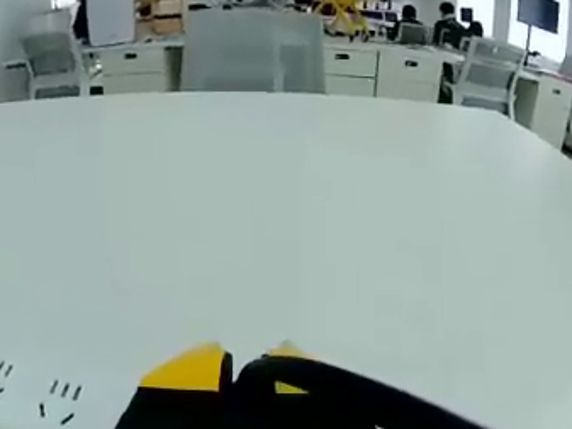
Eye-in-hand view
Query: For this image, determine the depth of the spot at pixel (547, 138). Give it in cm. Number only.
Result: 197.3
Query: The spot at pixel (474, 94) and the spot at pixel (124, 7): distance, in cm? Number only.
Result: 211.6
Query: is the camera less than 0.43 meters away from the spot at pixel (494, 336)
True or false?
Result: true
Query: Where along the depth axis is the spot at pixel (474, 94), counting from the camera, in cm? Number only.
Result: 186.7
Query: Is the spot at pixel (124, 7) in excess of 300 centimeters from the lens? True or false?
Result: false
